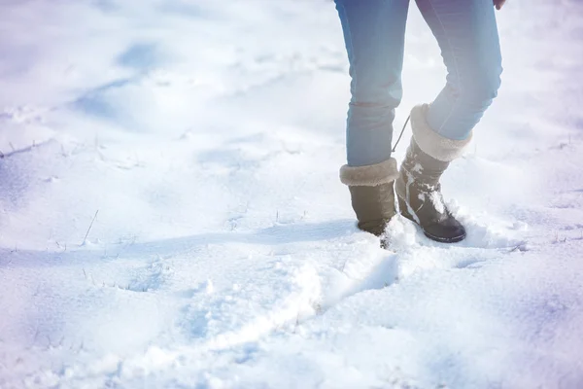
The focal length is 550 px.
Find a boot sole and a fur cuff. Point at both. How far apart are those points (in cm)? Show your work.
Boot sole: pixel (430, 236), depth ≈ 137.3 cm
Fur cuff: pixel (434, 138), depth ≈ 132.4 cm
Offset across the image ≈ 24.0 cm
Depth offset = 137.3 − 132.4 = 4.9 cm
Total distance = √(offset across the image² + depth offset²) = √(24.0² + 4.9²) = 24.5 cm
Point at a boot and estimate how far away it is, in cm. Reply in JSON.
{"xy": [428, 180], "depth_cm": 139.1}
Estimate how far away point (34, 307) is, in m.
1.034
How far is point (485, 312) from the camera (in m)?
0.972
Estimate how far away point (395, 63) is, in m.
1.227
